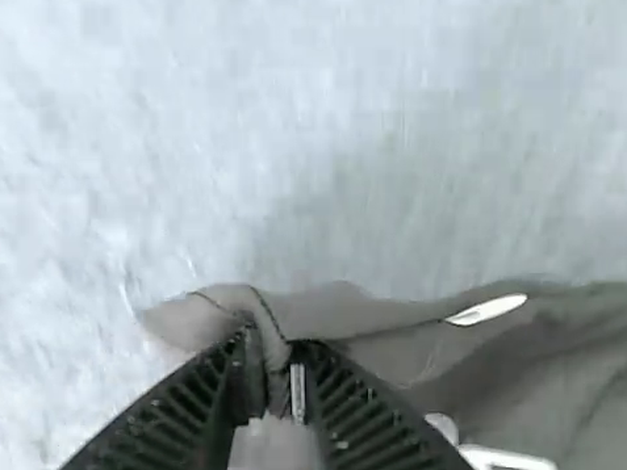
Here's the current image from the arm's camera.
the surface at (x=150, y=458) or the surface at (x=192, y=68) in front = surface at (x=150, y=458)
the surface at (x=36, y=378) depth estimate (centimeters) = 25.3
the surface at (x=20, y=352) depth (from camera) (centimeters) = 25.3
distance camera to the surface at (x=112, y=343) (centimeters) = 25.8
